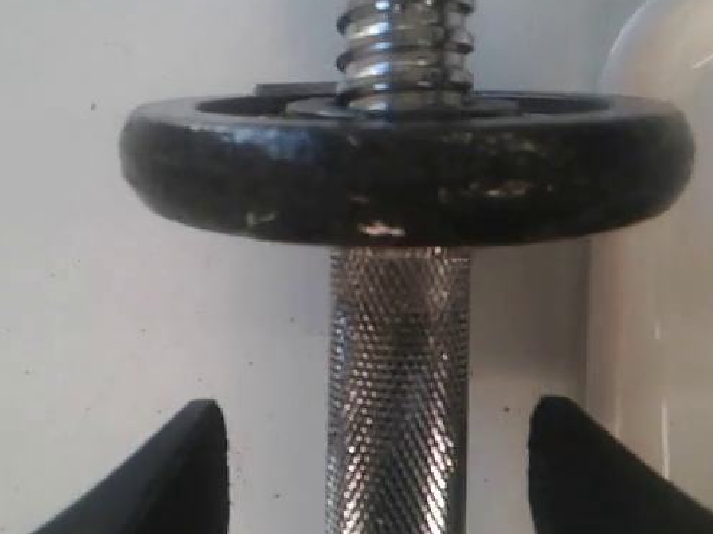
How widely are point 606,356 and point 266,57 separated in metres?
0.10

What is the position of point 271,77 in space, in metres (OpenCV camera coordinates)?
(-0.020, -0.045, 0.169)

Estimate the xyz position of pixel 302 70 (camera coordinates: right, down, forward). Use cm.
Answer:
(-1.2, -4.6, 16.6)

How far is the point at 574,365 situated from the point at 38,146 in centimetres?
14.6

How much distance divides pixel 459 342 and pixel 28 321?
133 millimetres

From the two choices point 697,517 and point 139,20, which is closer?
point 697,517

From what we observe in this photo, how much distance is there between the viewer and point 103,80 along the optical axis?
0.599ft

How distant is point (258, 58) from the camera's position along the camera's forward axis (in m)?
0.17

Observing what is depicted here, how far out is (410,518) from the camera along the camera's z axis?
10.7 cm

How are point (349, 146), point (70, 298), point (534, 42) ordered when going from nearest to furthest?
point (349, 146)
point (534, 42)
point (70, 298)

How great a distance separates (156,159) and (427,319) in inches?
1.73

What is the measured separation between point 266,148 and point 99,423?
0.13 metres

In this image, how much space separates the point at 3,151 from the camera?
193 millimetres

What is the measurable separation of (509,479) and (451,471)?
0.06 metres

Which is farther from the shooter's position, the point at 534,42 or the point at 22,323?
the point at 22,323

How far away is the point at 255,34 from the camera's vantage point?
169 millimetres

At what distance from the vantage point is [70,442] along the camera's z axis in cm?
19.0

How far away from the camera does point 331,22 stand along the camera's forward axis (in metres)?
0.16

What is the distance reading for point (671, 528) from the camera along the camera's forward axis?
0.08 m

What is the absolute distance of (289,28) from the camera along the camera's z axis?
16.6cm

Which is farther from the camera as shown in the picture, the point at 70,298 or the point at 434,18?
the point at 70,298

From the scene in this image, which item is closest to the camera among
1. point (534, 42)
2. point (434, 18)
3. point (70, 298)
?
point (434, 18)

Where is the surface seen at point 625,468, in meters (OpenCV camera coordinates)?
(0.034, 0.026, 0.091)
